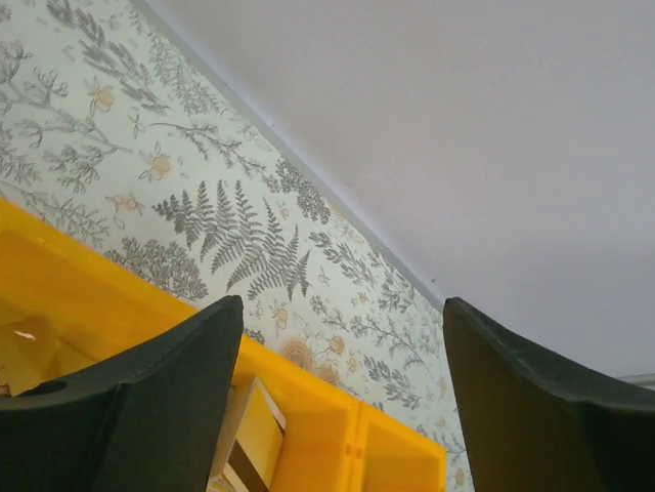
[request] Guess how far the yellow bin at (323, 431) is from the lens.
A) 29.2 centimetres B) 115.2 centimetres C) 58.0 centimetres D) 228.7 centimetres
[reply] A
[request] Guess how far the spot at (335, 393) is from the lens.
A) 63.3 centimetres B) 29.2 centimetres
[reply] B
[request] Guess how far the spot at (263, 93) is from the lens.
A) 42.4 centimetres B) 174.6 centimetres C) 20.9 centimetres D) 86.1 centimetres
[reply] A
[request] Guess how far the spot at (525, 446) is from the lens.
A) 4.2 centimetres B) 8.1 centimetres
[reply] B
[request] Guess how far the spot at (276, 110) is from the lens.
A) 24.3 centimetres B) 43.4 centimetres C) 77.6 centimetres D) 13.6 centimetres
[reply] B
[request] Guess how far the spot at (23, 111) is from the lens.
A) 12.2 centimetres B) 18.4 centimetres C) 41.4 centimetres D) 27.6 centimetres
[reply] D
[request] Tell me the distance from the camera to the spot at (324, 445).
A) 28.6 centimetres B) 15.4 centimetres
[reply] A
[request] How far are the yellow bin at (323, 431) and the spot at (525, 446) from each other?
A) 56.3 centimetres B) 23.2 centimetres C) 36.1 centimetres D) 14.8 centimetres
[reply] B
